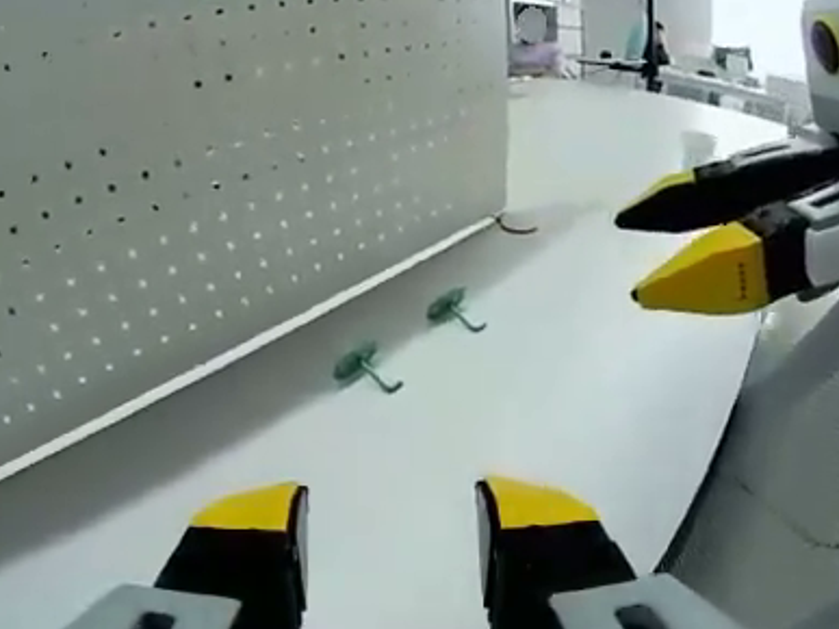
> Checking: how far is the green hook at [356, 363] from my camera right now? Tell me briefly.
Approximately 357 mm.
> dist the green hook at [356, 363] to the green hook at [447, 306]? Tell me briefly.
About 105 mm apart.
